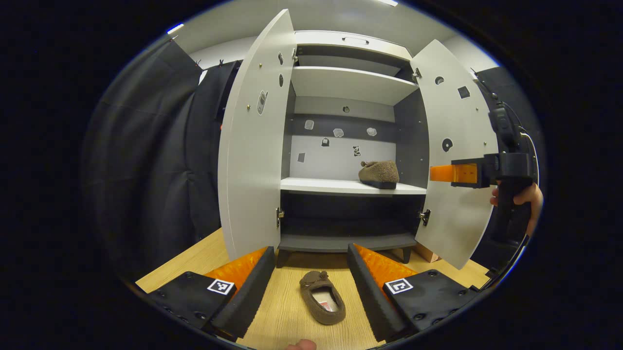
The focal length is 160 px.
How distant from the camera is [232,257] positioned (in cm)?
19.1

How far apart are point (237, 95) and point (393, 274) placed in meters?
0.282

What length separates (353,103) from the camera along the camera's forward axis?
2.253 ft

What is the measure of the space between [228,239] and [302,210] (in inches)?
23.31

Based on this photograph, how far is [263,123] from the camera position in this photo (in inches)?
11.05

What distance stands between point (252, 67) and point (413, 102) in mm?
626

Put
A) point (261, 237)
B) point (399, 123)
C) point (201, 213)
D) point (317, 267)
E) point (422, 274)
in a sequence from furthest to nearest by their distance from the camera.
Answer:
point (201, 213), point (399, 123), point (317, 267), point (261, 237), point (422, 274)

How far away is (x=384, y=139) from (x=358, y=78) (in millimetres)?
372

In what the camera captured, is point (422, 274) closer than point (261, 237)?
Yes

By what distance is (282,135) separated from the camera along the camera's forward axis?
1.428 ft

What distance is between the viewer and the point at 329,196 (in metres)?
0.755

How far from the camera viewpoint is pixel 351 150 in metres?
0.721

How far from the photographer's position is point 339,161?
28.75 inches

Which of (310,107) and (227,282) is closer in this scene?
(227,282)

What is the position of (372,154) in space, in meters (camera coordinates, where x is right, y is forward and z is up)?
(0.302, 0.720, 0.126)

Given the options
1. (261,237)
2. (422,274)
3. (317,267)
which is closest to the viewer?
(422,274)

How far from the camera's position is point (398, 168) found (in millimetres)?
663

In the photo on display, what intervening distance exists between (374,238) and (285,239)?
1.111ft

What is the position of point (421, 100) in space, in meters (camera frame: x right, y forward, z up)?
(0.427, 0.420, 0.336)

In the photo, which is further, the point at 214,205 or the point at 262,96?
the point at 214,205

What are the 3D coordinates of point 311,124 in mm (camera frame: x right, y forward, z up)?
(1, 710, 287)

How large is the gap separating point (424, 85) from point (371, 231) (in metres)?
0.713

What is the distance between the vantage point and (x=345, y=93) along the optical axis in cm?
62.7
